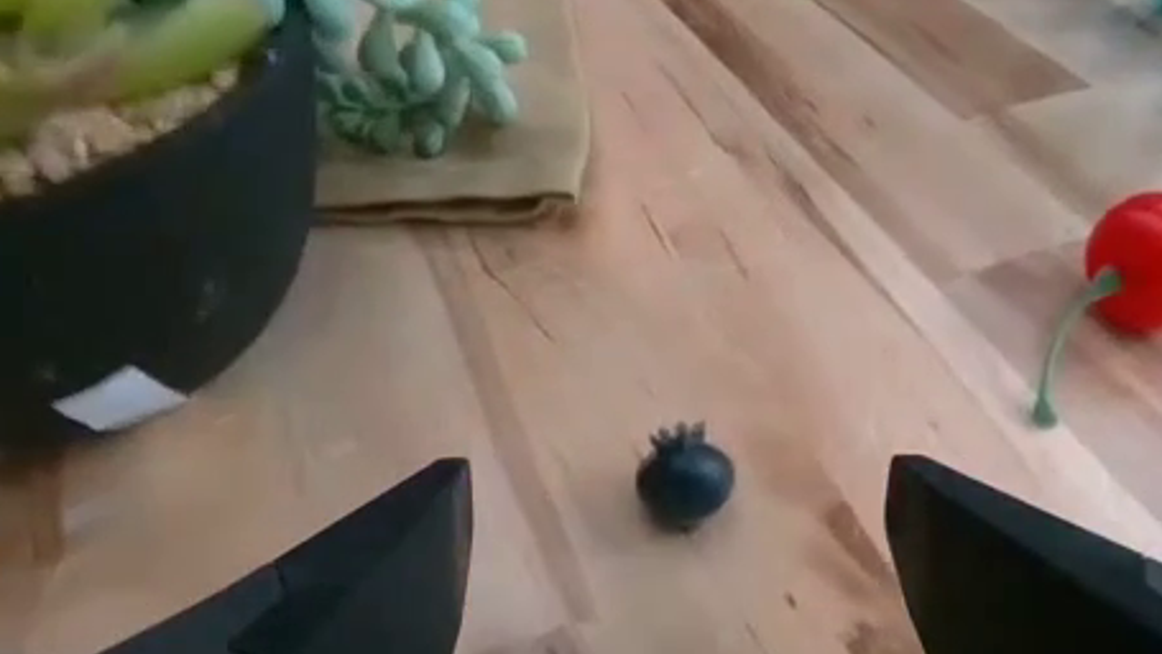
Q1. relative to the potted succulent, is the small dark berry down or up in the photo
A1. down

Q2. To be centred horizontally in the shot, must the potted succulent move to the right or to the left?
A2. right

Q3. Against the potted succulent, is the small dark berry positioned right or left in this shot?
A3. right

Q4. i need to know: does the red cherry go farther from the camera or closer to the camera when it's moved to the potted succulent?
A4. closer

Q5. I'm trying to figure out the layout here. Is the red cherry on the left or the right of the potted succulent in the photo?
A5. right

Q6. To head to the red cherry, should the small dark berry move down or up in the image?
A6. up

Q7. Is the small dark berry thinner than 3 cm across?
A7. Yes

